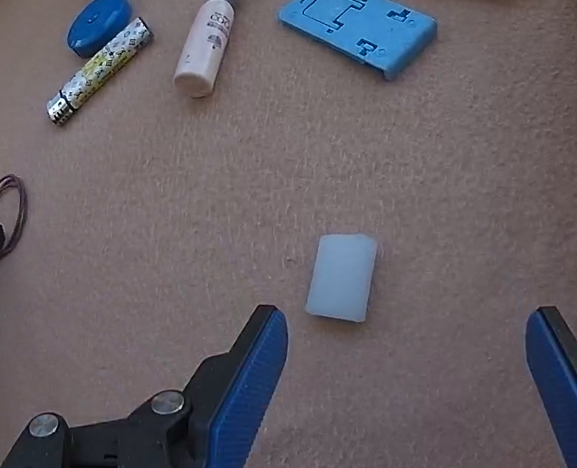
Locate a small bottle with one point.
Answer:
[206,38]

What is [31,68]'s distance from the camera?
29.6 cm

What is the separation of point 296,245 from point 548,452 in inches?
4.70

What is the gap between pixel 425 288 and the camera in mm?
154

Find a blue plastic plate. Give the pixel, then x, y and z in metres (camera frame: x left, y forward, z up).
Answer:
(358, 24), at (-0.029, 0.193, 0.096)

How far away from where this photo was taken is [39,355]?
20.8 cm

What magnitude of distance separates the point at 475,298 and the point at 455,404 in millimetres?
38

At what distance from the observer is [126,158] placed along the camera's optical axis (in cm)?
22.3

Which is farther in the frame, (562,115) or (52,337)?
(52,337)

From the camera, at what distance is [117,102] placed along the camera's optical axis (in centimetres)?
24.0

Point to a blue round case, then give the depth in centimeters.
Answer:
(98, 23), 25.8 centimeters

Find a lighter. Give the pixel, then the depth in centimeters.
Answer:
[104, 68], 24.3 centimeters

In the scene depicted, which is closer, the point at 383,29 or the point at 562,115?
the point at 562,115

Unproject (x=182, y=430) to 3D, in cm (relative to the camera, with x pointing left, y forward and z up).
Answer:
(2.1, 7.6, -3.5)

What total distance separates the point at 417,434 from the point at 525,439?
0.037 meters

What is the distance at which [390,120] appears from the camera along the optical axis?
0.586 ft

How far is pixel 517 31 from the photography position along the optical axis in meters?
0.172

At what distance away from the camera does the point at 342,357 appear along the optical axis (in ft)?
0.515

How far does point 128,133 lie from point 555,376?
0.220m

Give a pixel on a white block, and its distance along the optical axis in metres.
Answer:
[341,276], 0.156 metres

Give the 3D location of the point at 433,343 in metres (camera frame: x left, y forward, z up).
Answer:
(-0.048, 0.147, -0.038)

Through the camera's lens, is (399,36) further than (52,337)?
No
